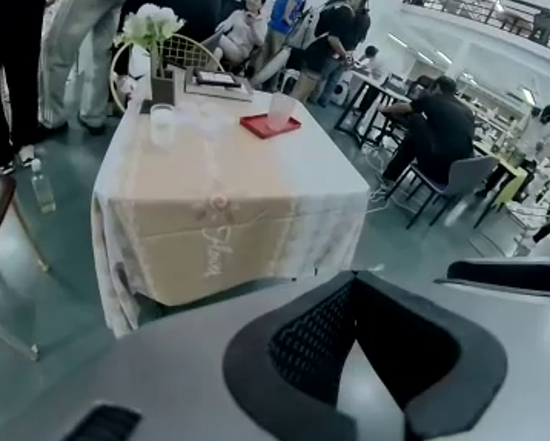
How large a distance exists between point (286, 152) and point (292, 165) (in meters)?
0.055

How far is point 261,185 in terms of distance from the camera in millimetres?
497

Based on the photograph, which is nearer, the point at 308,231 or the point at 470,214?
the point at 308,231

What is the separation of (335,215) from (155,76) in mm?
586

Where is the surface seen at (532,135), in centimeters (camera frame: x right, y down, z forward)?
(316.6, -88.4, 159.1)

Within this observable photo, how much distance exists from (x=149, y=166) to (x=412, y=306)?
488mm

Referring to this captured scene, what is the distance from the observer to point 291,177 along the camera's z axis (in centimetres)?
54.2

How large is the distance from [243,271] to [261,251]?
0.078m

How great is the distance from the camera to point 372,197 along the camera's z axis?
1.762m

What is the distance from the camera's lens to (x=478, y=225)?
1.777 metres

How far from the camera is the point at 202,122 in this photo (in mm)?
601

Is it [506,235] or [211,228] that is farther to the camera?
[506,235]

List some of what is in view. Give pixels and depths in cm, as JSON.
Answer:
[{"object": "tray", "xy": [263, 131], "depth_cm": 65.2}]

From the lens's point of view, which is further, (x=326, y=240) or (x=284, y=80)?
(x=284, y=80)

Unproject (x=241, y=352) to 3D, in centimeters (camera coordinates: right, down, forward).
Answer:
(-1.0, 3.6, 6.4)

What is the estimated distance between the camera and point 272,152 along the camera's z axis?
59.1 cm

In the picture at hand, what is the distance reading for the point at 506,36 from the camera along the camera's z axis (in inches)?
73.73

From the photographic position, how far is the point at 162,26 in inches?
18.81
